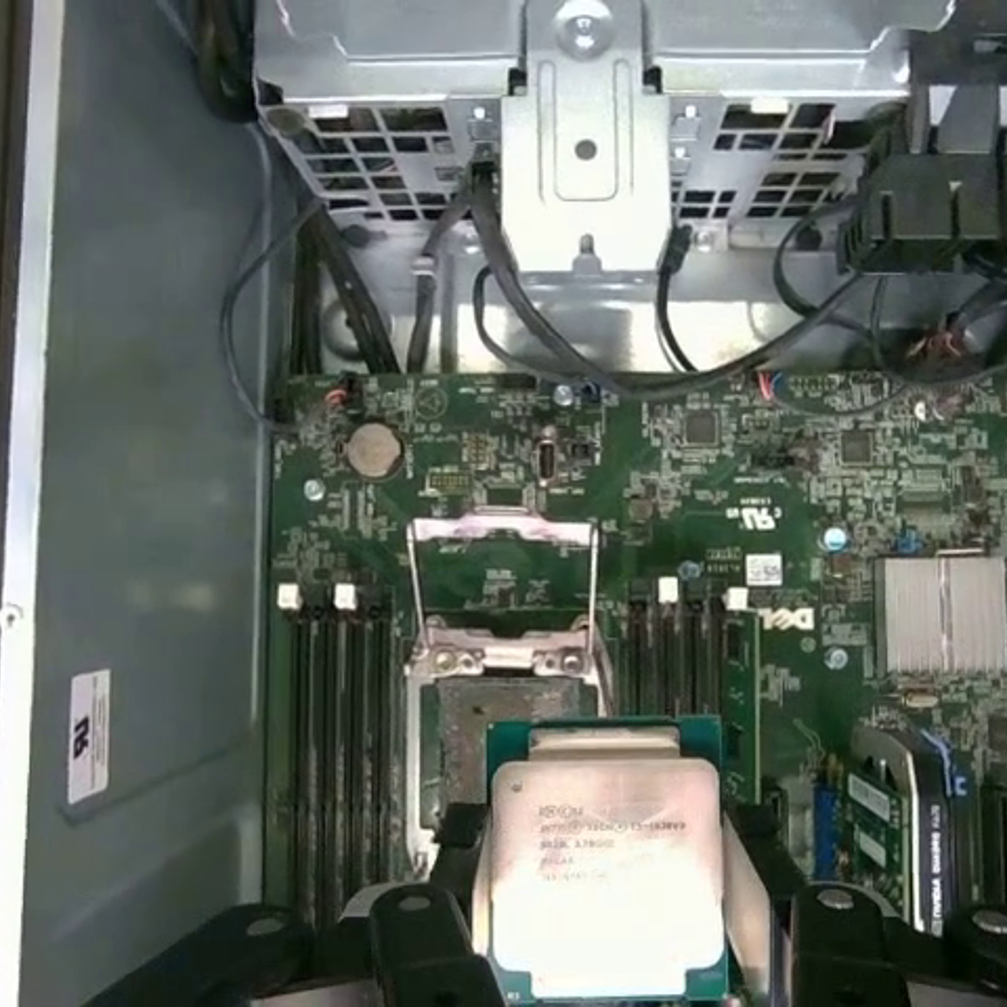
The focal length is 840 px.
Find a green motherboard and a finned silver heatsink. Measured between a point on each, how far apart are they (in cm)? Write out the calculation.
Green motherboard: pixel (747, 515), depth ≈ 31.1 cm
Finned silver heatsink: pixel (945, 603), depth ≈ 29.8 cm
Difference across the image ≈ 7.5 cm
Depth difference = 31.1 - 29.8 = 1.3 cm
Total distance = √(difference across the image² + depth difference²) = √(7.5² + 1.3²) = 7.6 cm
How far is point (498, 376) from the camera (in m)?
0.316
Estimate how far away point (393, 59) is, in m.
0.242
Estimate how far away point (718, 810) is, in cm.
15.4
